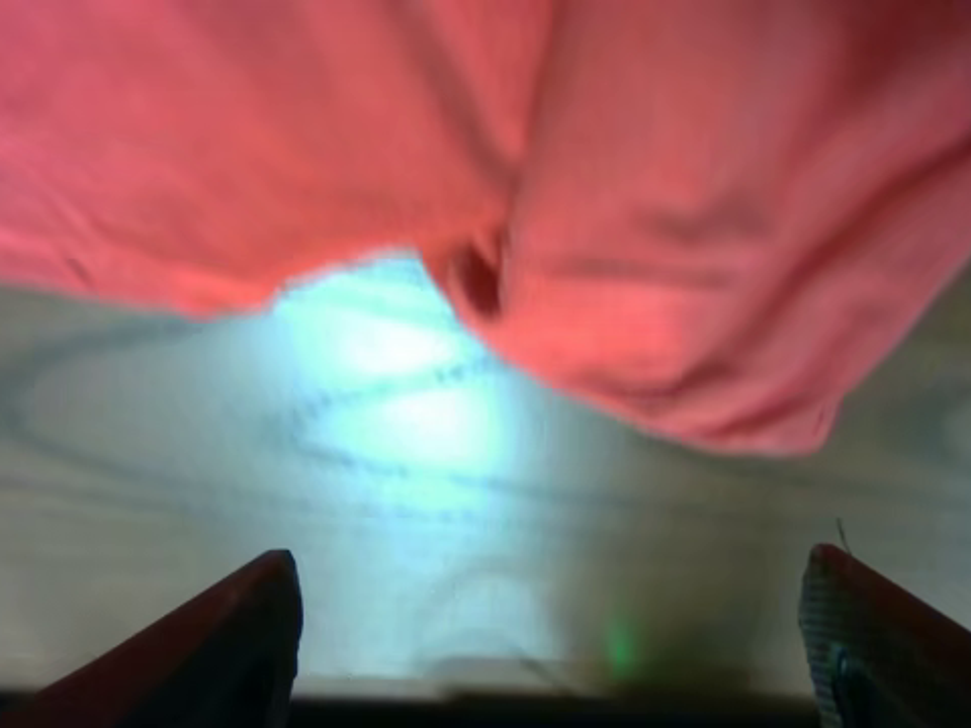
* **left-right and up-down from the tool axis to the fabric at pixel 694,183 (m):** right: 0.043 / up: 0.039
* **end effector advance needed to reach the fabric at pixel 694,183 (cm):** 12.6
